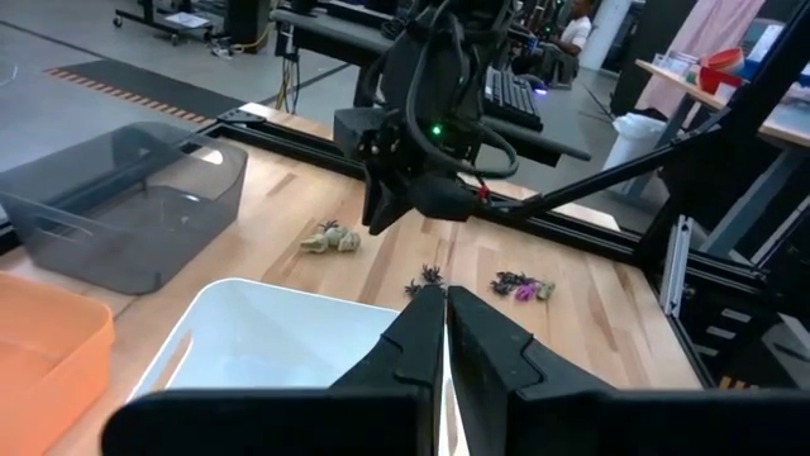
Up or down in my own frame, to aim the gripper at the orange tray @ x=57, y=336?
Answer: Down
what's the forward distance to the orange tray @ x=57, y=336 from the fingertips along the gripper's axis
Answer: 6 inches
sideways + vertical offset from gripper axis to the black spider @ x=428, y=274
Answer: 1 inch right and 7 inches down
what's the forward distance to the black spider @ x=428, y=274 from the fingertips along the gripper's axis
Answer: 14 inches
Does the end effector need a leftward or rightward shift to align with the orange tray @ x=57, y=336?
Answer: Left
